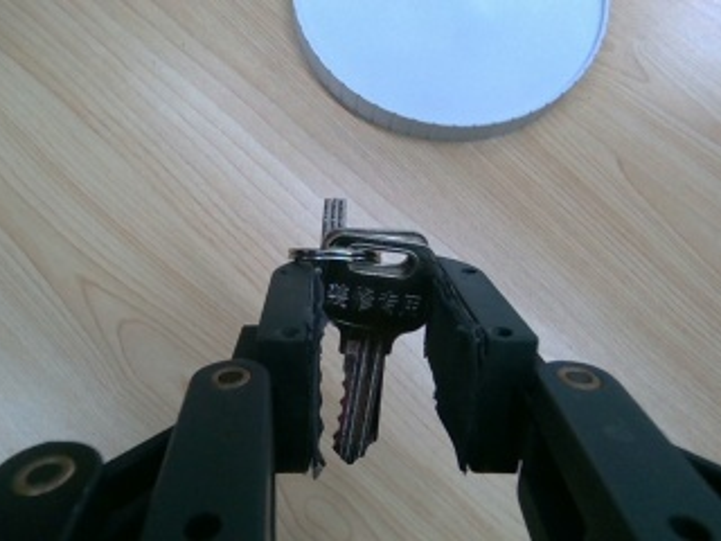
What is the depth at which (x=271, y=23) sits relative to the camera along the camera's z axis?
26.5 cm

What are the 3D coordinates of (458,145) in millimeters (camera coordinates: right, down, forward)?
(51, -65, 258)

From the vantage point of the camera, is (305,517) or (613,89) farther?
(613,89)

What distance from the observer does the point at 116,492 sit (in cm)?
5.9

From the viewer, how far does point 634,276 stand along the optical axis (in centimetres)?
25.0

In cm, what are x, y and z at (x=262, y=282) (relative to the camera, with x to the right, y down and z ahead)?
(-4.8, 0.6, 23.6)

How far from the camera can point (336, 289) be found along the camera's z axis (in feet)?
0.352

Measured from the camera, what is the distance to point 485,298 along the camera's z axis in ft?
0.291

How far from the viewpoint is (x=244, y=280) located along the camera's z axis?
0.772 feet

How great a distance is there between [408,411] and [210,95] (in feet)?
0.620

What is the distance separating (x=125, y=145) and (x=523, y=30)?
0.217 meters

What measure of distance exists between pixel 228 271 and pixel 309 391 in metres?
0.168

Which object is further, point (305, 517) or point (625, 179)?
point (625, 179)

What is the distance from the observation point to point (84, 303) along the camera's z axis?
228 millimetres

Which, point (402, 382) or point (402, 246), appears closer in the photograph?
point (402, 246)

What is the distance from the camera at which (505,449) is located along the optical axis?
81mm

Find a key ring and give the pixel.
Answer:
(368, 242)

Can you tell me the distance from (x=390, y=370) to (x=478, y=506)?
0.071 m

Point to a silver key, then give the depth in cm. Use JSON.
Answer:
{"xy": [359, 377], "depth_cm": 10.9}
